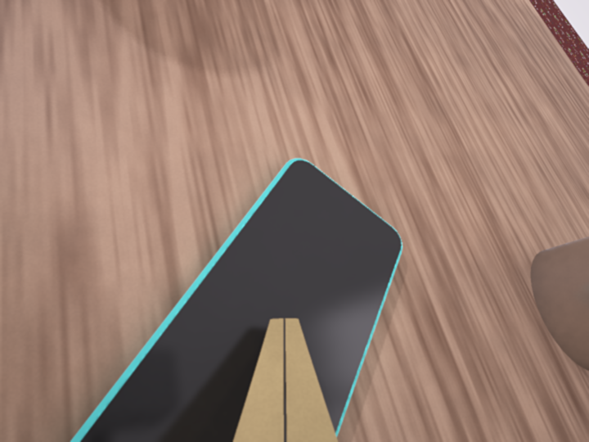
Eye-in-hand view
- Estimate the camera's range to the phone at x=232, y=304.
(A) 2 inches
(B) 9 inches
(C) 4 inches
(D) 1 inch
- C
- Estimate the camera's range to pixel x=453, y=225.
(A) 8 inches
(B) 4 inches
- A
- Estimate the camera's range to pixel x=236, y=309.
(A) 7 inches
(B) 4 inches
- B
